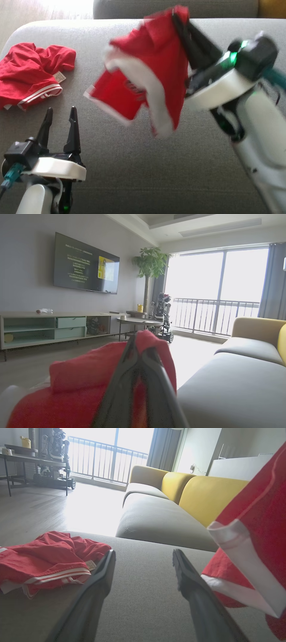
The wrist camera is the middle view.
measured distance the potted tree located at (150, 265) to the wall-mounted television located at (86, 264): 1.49 metres
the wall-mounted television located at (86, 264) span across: 0.74 metres
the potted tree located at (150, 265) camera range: 3.51 metres
